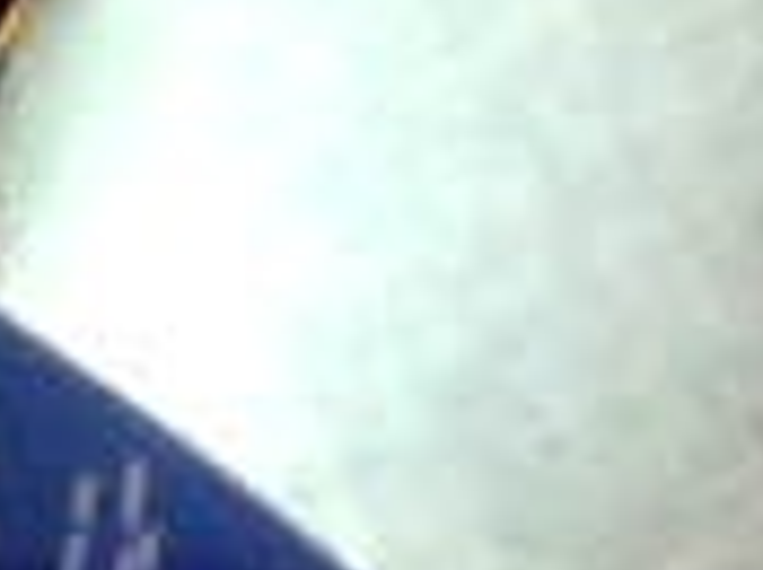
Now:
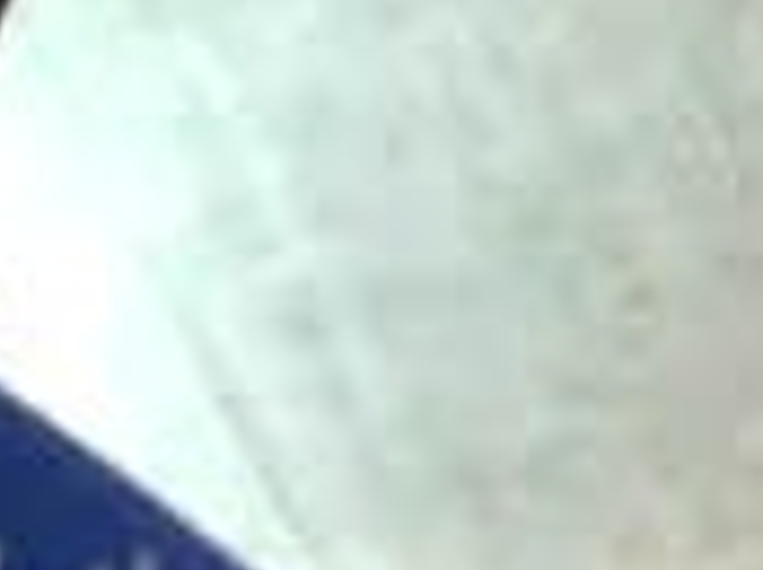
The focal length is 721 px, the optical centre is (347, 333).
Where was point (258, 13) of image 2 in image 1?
[265, 250]
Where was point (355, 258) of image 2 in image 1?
[339, 436]
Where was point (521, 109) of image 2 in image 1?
[446, 308]
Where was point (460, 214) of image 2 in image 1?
[410, 396]
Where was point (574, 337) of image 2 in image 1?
[507, 492]
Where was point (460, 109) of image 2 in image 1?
[403, 313]
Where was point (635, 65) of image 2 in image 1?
[523, 262]
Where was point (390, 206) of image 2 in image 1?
[360, 393]
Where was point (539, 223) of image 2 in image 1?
[468, 398]
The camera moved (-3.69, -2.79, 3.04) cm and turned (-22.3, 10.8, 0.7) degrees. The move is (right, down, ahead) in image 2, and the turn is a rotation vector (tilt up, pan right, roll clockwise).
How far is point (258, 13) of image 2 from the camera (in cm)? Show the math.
In image 1: (265, 250)
Lens distortion: too large to triangulate
Depth ≈ 12.1 cm
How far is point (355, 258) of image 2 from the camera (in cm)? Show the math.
In image 1: (339, 436)
Lens distortion: small
Corrected for the turn = (339, 436) rotated by (22.3, -10.8, -0.7) degrees = (197, 150)
Parallax in x = 197 - 355 = -158 px
Pixels from centre = 197 - 347 = -150 px
Depth = (focal length * move right - pixels from centre * move ahead) / parallax = (721 * (-3.69) - (-150) * 3.04) / (-158) = (-2660.49 - (-456)) / (-158) = -2204.49 / (-158) = 14.0 cm
